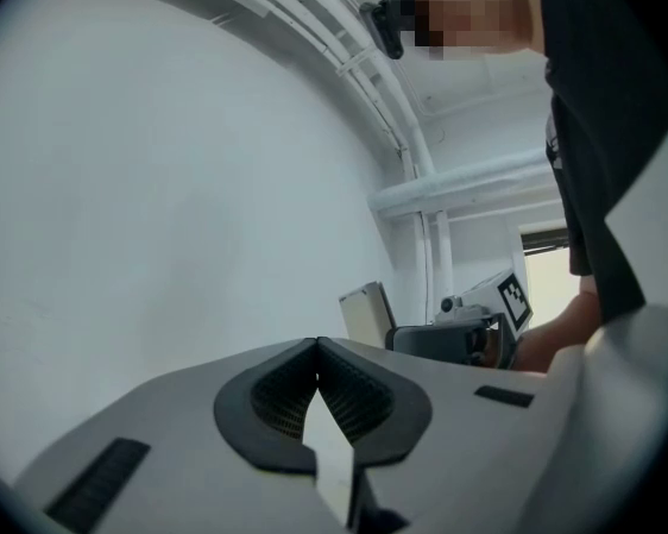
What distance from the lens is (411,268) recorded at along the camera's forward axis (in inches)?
66.58

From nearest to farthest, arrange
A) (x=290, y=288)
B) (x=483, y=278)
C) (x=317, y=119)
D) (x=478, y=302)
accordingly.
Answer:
(x=478, y=302) < (x=290, y=288) < (x=317, y=119) < (x=483, y=278)

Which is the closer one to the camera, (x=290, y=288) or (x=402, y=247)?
(x=290, y=288)

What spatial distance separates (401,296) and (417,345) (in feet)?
5.523

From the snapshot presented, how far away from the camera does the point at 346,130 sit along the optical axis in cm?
129.9

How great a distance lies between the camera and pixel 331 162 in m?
1.085

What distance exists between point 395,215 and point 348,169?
1.983 ft

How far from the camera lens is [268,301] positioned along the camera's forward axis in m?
0.685

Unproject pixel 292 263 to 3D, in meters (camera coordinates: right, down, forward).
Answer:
(-0.186, -0.016, 0.799)

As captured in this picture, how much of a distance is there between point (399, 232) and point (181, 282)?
5.993ft

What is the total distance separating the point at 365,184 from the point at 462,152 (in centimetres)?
99.3

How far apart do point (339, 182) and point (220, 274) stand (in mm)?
946

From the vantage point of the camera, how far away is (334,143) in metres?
1.142

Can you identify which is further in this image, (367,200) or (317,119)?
(367,200)

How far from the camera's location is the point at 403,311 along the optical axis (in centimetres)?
166.0

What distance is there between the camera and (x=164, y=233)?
1.315ft

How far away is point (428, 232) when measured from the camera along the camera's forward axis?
143.0 centimetres

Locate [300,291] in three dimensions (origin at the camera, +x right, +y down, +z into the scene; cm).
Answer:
(-15.7, 11.7, 82.1)

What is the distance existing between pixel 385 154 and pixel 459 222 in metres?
1.150

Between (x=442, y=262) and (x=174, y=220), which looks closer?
(x=174, y=220)

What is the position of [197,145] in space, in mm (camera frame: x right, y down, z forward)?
(-488, -439, 463)

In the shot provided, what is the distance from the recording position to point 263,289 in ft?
2.206

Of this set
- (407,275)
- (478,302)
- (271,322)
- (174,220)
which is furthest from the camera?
(407,275)
